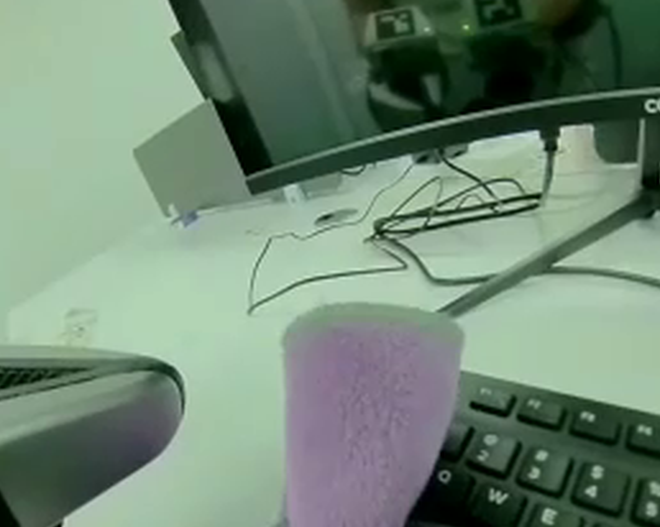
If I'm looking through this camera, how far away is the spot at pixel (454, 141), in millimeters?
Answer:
Approximately 240 mm.
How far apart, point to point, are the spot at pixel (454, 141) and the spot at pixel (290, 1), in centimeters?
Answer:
Approximately 14.0 cm.
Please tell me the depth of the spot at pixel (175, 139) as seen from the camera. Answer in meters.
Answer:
Approximately 0.974 m.
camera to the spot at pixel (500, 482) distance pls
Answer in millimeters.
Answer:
Approximately 109 mm.
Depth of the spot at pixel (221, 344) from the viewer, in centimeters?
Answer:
Approximately 33.3 cm.
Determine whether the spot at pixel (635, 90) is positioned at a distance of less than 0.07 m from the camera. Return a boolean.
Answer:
False
